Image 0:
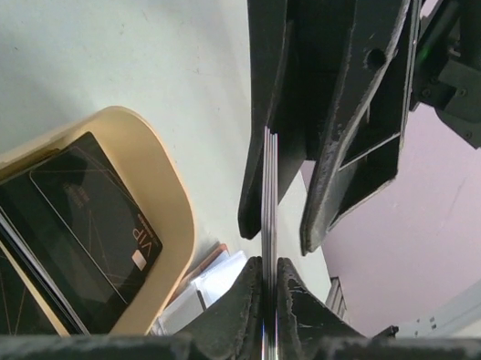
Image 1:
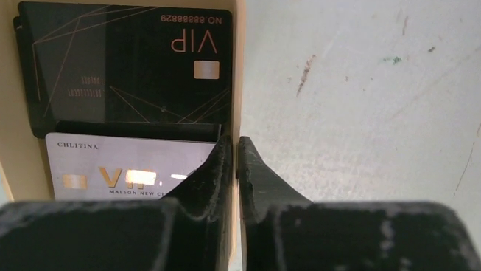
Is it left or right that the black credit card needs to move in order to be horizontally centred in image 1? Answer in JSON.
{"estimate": "right"}
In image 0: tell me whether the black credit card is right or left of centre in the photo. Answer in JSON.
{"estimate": "left"}
